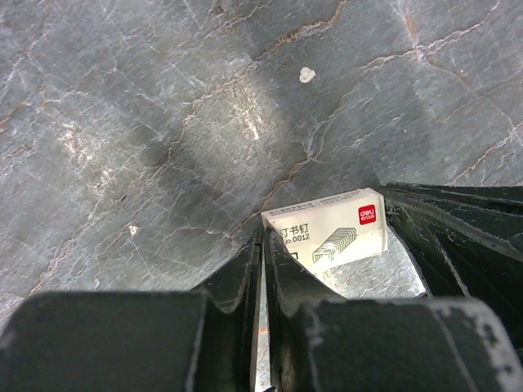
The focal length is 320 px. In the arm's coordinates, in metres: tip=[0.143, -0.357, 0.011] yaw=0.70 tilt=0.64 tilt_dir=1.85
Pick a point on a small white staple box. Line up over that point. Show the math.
Small white staple box: at (329, 232)
Where the gripper would land: (259, 235)
Error right in the picture: about 0.028 m
Error up in the picture: about 0.004 m
Picture right, in the arm's axes = (cos(yaw), sin(yaw)) = (cos(0.70), sin(0.70)) = (0.765, 0.644)
Picture up, in the arm's axes = (-sin(yaw), cos(yaw)) = (-0.644, 0.765)
Move = error right * picture right + error up * picture up = 0.028 * (0.765, 0.644) + 0.004 * (-0.644, 0.765) = (0.019, 0.021) m
New position = tip + move = (0.143, -0.357) + (0.019, 0.021) = (0.162, -0.336) m
Length of the move = sqrt(0.019^2 + 0.021^2) = 0.028 m
Lined up before the move (within 0.02 m)? 0.028 >= 0.02, so no
